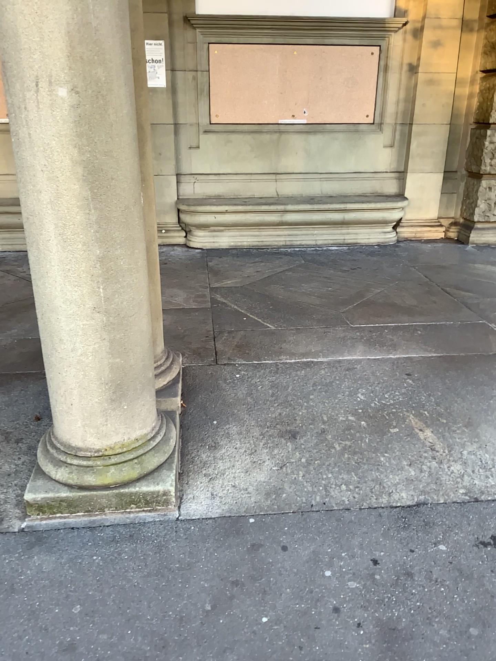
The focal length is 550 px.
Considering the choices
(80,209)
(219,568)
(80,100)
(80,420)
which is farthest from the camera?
(80,420)

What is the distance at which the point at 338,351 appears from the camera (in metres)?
3.50

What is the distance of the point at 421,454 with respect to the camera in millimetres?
2500

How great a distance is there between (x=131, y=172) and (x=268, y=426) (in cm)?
142

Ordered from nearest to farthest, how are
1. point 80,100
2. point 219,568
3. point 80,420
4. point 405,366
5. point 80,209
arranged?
point 80,100 → point 80,209 → point 219,568 → point 80,420 → point 405,366

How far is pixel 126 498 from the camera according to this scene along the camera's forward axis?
2131 mm

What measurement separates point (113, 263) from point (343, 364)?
1.84m

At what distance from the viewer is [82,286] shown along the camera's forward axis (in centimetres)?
187

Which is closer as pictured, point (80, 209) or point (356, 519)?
point (80, 209)

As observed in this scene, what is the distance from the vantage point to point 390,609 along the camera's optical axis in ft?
5.75

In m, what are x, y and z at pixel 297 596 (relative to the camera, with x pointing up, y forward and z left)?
(-0.90, 1.80, -0.16)

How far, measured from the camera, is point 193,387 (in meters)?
3.06

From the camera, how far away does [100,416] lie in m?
2.08

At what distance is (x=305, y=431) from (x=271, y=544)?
756mm

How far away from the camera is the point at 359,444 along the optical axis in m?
2.58

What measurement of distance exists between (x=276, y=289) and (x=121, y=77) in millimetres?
3007

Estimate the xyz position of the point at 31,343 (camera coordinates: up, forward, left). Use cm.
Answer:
(-13, 360, 142)

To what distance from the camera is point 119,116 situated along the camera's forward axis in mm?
1754

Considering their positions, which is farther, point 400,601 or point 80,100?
point 400,601

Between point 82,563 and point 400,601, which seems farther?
point 82,563

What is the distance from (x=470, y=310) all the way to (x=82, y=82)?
3.37 metres

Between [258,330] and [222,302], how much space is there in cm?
63

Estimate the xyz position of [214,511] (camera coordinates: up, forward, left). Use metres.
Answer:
(-0.74, 2.16, 0.13)
